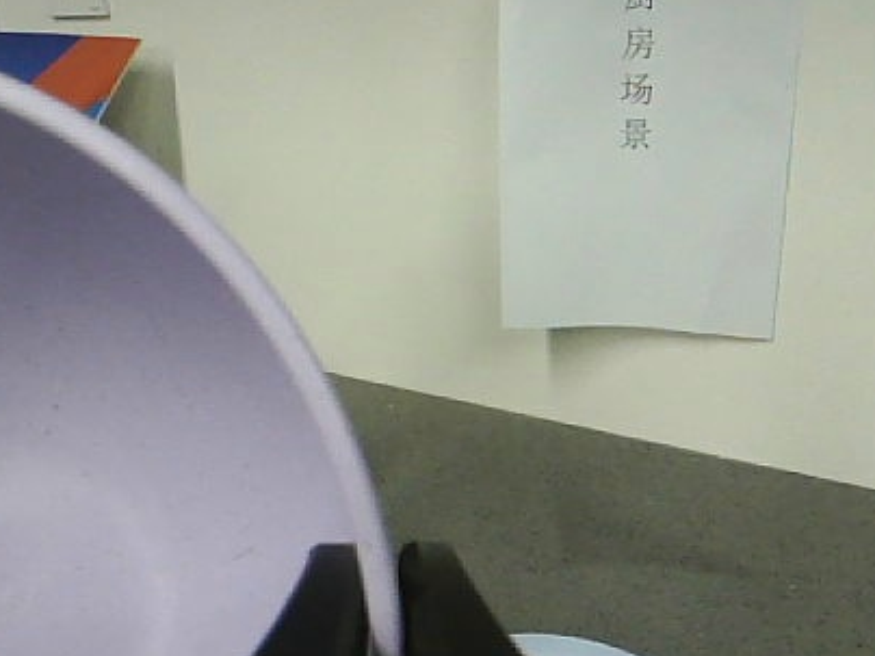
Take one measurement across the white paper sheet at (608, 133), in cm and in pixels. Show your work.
True span: about 20.4 cm
Endpoints: (501, 133), (789, 133)
Span in pixels = 789 - 501 = 288 px
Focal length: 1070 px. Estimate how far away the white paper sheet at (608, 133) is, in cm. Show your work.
Distance from the camera = focal length * true span / span in pixels = 1070 * 20.4 / 288 = 75.8 cm
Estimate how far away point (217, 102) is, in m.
1.03
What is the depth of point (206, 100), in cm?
104.0
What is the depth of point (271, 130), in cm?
101.1
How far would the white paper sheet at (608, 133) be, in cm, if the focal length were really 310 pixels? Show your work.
Distance from the camera = focal length * true span / span in pixels = 310 * 20.4 / 288 = 22.0 cm
